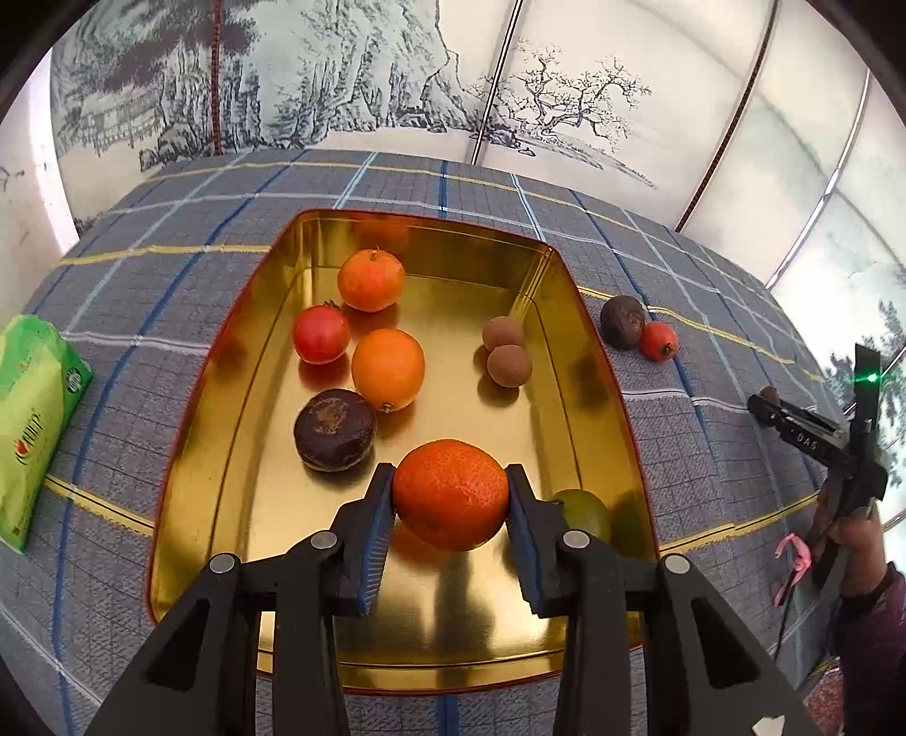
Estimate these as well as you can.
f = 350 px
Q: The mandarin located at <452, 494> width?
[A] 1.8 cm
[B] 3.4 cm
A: B
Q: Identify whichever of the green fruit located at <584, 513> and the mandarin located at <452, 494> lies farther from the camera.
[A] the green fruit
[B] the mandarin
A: A
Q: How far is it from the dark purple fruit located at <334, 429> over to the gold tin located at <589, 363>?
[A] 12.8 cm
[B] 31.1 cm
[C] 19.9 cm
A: A
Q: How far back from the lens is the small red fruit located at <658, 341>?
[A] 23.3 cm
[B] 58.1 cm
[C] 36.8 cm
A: A
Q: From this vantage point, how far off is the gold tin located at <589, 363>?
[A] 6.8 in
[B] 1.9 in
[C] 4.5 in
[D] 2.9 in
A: A
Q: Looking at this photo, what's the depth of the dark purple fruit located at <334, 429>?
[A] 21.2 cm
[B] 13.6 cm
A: B
